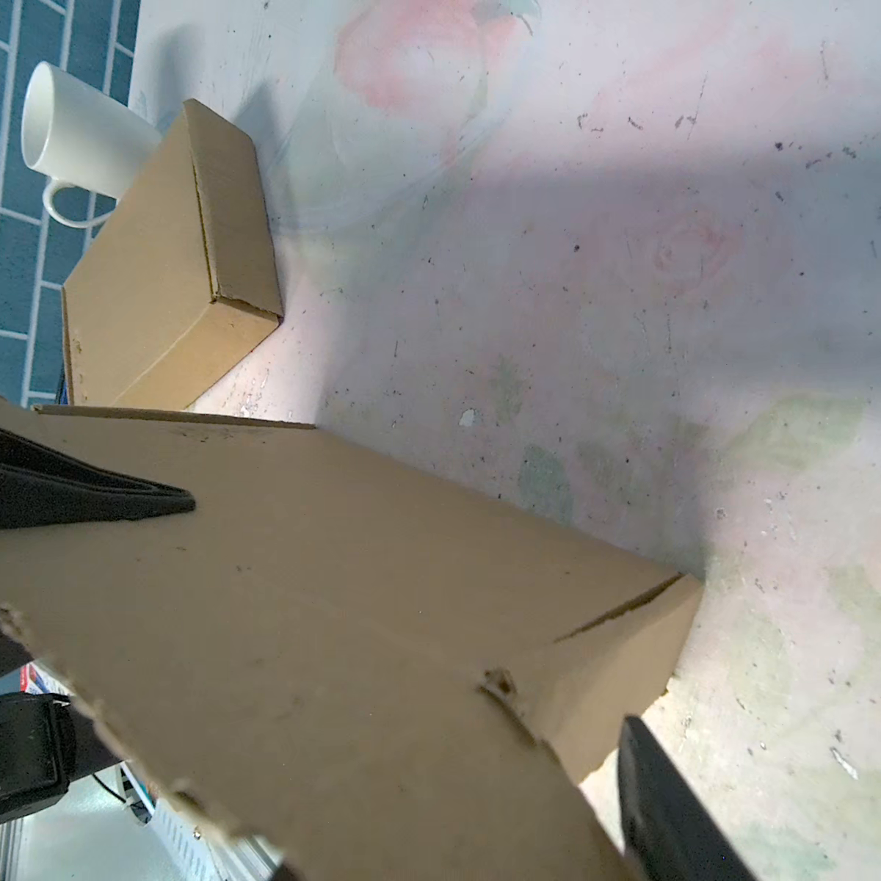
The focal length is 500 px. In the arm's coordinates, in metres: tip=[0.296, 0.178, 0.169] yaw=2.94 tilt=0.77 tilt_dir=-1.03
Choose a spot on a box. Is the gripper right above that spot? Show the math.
Box: pixel (172, 301)
Going straight down, the gripper lands at: (558, 697)
Gap right in the picture ≈ -0.365 m
Gap up in the picture ≈ 0.190 m
Picture right, in the arm's axes = (cos(yaw), sin(yaw)) = (cos(2.94), sin(2.94)) = (-0.980, 0.200)
Picture up, in the arm's axes = (-sin(yaw), cos(yaw)) = (-0.200, -0.980)
Move = gap right · picture right + gap up · picture up = -0.365 · (-0.980, 0.200) + 0.190 · (-0.200, -0.980) = (0.320, -0.259) m
New position = tip + move = (0.296, 0.178) + (0.320, -0.259) = (0.616, -0.081) m
Length of the move = √(0.320² + (-0.259)²) = 0.412 m
Lined up (within 0.02 m)? 0.412 ≥ 0.02, so no
